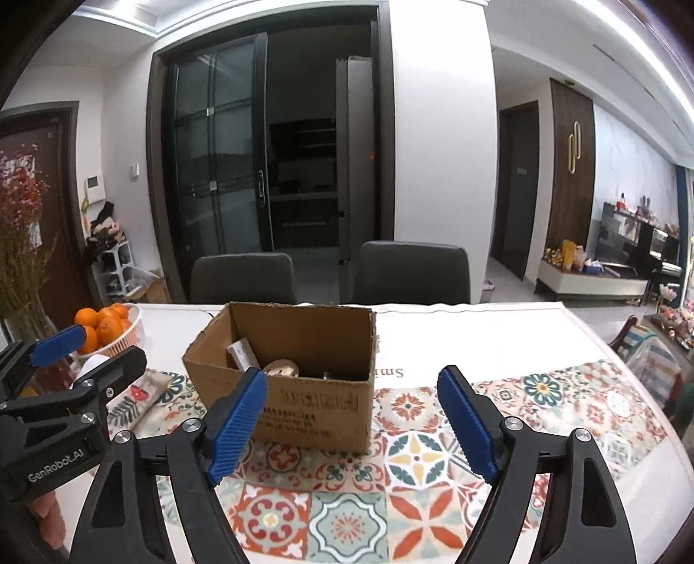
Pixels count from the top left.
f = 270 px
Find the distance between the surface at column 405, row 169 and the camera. around 1.253 m
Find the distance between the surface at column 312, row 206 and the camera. around 2.417 m
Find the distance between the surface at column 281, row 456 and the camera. around 0.314 m
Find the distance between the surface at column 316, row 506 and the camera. around 0.249 m
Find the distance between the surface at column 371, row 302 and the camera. around 0.852 m
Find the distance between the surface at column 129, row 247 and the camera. around 1.421 m
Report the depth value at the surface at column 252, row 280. around 0.753 m
